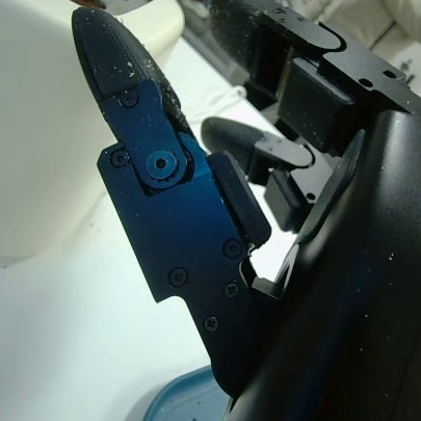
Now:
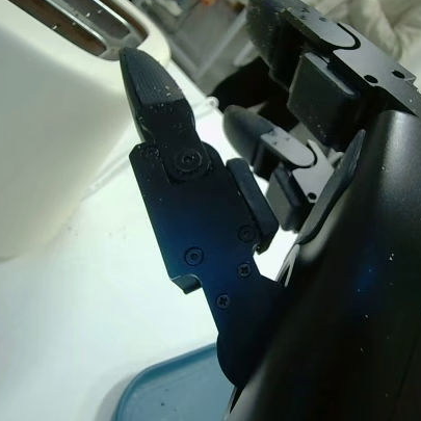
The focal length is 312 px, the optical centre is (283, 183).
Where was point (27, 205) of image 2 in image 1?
[33, 198]
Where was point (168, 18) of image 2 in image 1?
[196, 20]
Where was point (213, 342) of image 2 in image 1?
hidden
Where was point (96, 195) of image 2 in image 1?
hidden
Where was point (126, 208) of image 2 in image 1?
hidden
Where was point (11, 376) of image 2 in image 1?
[26, 390]
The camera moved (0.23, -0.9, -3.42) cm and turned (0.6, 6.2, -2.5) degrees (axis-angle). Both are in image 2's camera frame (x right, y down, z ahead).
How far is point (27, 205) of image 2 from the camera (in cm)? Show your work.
Match in image 1: (33, 198)
Lens distortion: small
Corrected for the turn = (33, 198) rotated by (-0.6, -6.2, 2.5) degrees = (-29, 190)
Parallax in x = -29 - 27 = -56 px
Pixels from centre = -29 - 283 = -312 px
Depth = (focal length · move right - pixels from centre · move ahead) / parallax = (312 · 0.23 - (-312) · (-3.42)) / (-56) = (71.76 - 1067.04) / (-56) = -995.28 / (-56) = 17.8 cm
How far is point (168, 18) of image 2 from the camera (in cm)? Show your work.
Match in image 1: (196, 20)
Lens distortion: small
Corrected for the turn = (196, 20) rotated by (-0.6, -6.2, 2.5) degrees = (166, 14)
Parallax in y = 14 - 18 = -4 px, too small to triangulate
Estimated depth ≈ 222.6 cm
